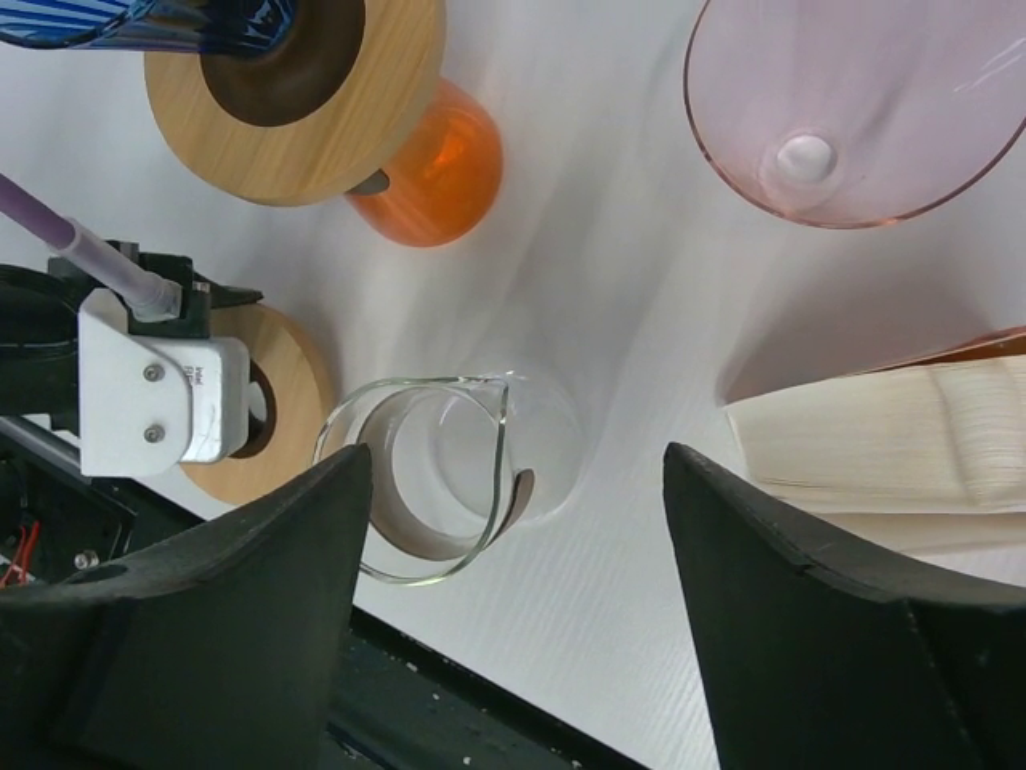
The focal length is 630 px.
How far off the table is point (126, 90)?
0.000m
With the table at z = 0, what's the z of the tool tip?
0.189m
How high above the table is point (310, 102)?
0.141m
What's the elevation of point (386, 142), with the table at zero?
0.137m
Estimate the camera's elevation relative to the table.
0.333m
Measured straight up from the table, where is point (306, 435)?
0.026m
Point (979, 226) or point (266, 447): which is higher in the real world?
point (266, 447)
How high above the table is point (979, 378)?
0.109m
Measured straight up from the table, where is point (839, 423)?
0.081m
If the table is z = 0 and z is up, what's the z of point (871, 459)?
0.086m
